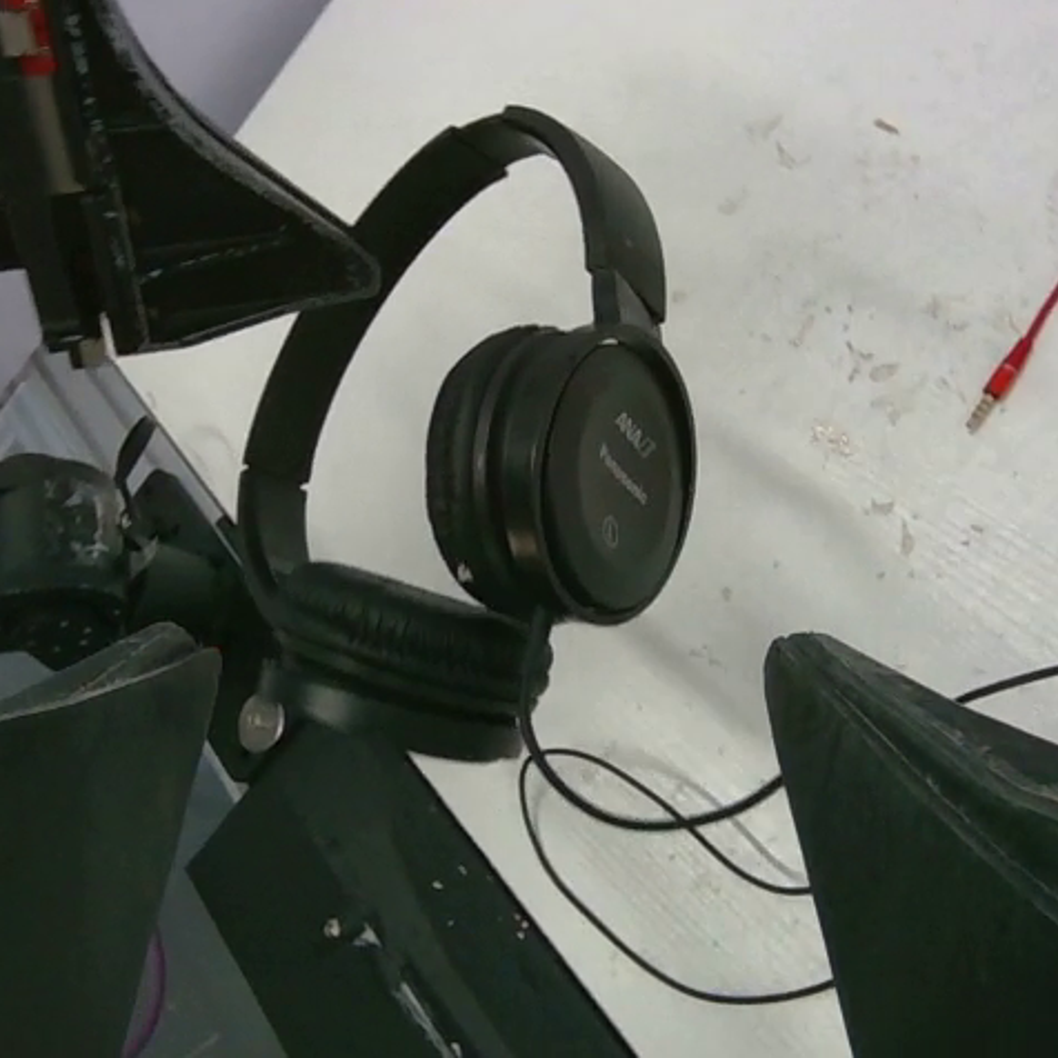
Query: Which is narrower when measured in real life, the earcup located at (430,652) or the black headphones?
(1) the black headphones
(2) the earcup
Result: 2
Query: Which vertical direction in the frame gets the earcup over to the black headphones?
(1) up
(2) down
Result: 1
